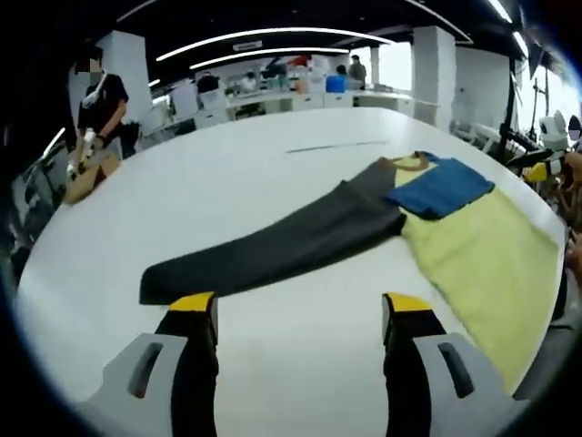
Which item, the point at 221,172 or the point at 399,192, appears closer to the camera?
the point at 399,192

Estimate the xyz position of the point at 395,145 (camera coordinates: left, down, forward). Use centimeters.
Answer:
(-25.8, -18.8, 44.9)

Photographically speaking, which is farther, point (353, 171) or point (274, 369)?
point (353, 171)

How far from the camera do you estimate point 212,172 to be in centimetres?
39.0

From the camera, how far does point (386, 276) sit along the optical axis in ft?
0.563

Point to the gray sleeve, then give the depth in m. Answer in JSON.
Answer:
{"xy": [273, 250], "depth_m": 0.204}

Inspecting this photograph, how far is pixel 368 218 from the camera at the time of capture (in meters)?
0.229

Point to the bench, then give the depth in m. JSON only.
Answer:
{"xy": [227, 182], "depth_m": 0.345}

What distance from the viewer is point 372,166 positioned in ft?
1.135

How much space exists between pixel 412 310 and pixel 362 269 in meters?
0.101

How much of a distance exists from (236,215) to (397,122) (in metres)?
0.752

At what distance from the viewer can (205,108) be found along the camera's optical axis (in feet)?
6.041

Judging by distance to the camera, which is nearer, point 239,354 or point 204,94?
point 239,354

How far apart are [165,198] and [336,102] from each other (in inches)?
92.85

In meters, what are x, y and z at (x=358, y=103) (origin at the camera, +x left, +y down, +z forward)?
(-1.050, -1.965, 2.874)

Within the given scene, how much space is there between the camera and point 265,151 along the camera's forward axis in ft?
1.488

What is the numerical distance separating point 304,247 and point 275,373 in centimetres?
13.0

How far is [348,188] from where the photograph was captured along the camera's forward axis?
11.26 inches

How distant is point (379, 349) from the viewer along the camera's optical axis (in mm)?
120
